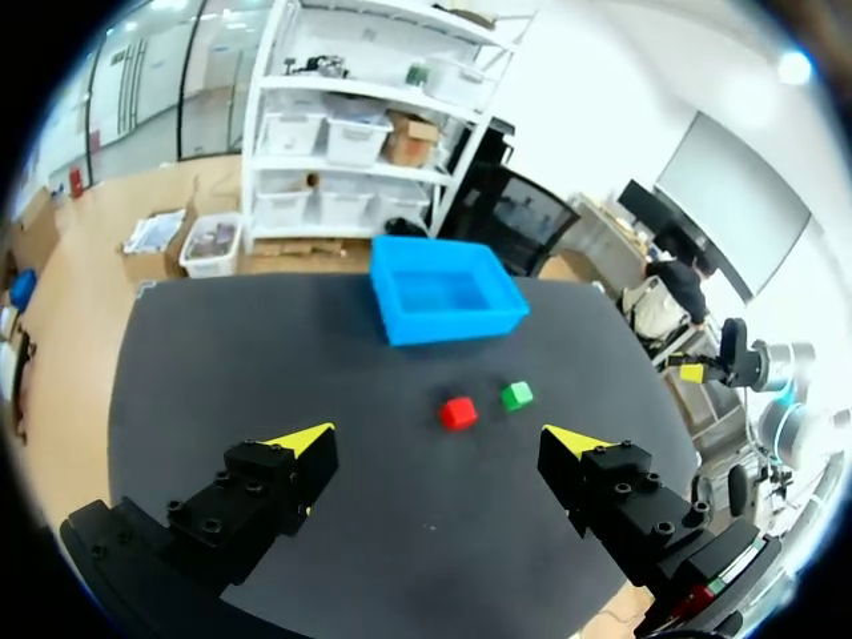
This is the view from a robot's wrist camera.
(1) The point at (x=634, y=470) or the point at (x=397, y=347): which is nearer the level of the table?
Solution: the point at (x=397, y=347)
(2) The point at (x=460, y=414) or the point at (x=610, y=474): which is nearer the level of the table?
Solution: the point at (x=460, y=414)
